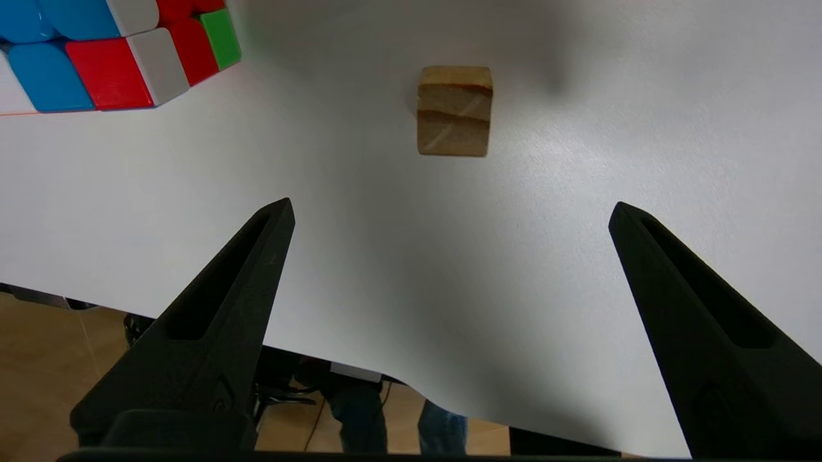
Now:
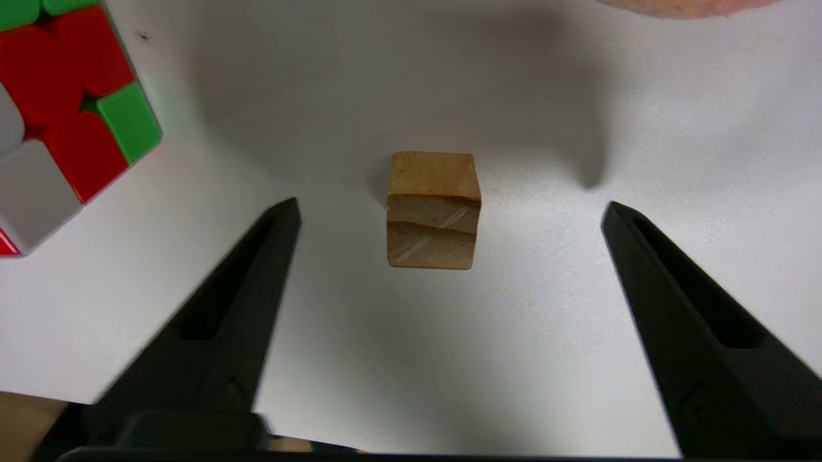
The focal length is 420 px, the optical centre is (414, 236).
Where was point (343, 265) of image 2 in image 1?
[379, 179]
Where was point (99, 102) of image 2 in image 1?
[201, 16]
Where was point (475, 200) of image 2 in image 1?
[488, 89]
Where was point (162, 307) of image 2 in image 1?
[227, 218]
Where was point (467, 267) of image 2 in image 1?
[483, 154]
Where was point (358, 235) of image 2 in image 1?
[393, 150]
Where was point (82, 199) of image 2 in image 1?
[190, 83]
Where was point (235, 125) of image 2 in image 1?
[297, 48]
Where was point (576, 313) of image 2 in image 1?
[585, 232]
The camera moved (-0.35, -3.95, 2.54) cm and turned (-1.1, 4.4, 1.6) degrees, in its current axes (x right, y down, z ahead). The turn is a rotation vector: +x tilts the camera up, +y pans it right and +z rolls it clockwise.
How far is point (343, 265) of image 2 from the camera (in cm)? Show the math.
In image 1: (379, 179)
Lens distortion: small
Corrected for the turn = (379, 179) rotated by (1.1, -4.4, -1.6) degrees = (344, 172)
Shift in y = 172 − 265 = -93 px
Pixels from centre = 172 − 236 = -64 px
Depth = (focal length × move down − pixels from centre × move ahead) / shift = (420 × (-3.95) − (-64) × 2.54) / (-93) = (-1659 − (-162.56)) / (-93) = -1496.44 / (-93) = 16.1 cm
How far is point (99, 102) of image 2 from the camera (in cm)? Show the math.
In image 1: (201, 16)
Lens distortion: small
Corrected for the turn = (201, 16) rotated by (1.1, -4.4, -1.6) degrees = (150, 2)
Shift in y = 2 − 102 = -100 px
Pixels from centre = 2 − 236 = -234 px
Depth = (focal length × move down − pixels from centre × move ahead) / shift = (420 × (-3.95) − (-234) × 2.54) / (-100) = (-1659 − (-594.36)) / (-100) = -1064.64 / (-100) = 10.6 cm
